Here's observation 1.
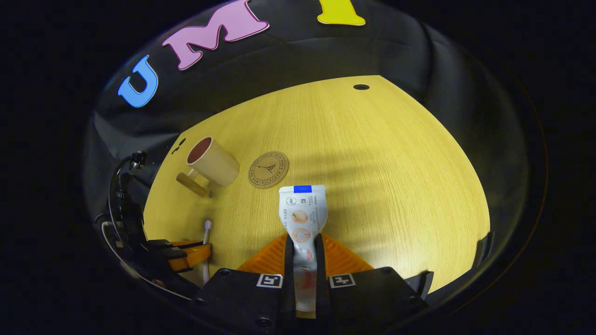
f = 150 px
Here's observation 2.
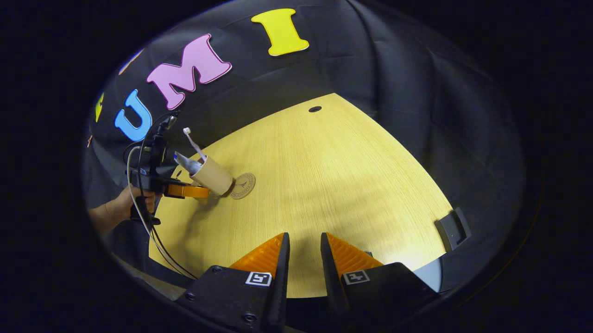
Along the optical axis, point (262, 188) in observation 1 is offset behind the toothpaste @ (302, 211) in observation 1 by 0.150 metres.
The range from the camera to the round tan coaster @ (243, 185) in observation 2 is 0.393 metres.
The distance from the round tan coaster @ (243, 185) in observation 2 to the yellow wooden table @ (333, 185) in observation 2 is 0.247 metres.
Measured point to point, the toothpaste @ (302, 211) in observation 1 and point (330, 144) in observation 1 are 0.204 metres apart.
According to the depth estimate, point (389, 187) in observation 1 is 0.206 metres from the camera.
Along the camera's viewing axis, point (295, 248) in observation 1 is 0.113 metres out.
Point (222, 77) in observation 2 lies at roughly 0.446 metres from the camera.
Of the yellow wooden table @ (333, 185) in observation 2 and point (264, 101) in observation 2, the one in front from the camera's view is the yellow wooden table @ (333, 185) in observation 2.
